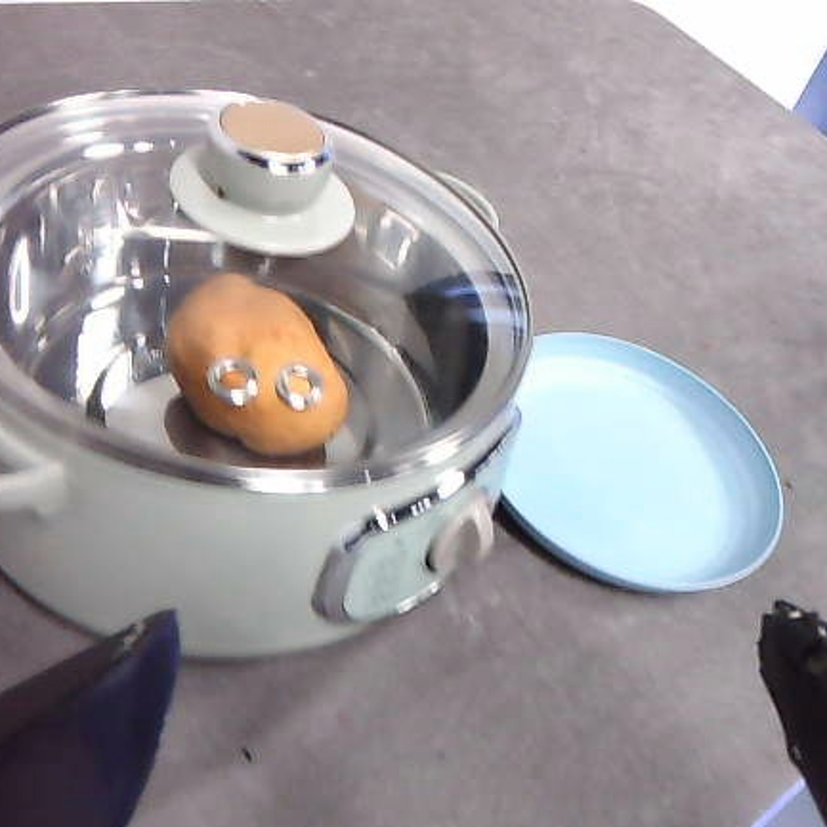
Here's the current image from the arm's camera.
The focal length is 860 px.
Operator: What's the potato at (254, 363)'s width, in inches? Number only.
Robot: 2.6
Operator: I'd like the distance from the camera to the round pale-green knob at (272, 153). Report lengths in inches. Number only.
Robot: 12.4
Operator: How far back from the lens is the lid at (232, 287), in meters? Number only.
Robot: 0.397
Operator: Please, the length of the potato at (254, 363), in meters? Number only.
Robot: 0.095
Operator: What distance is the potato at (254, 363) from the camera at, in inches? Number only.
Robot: 14.6
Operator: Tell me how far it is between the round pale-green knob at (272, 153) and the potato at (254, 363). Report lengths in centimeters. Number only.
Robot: 9.1
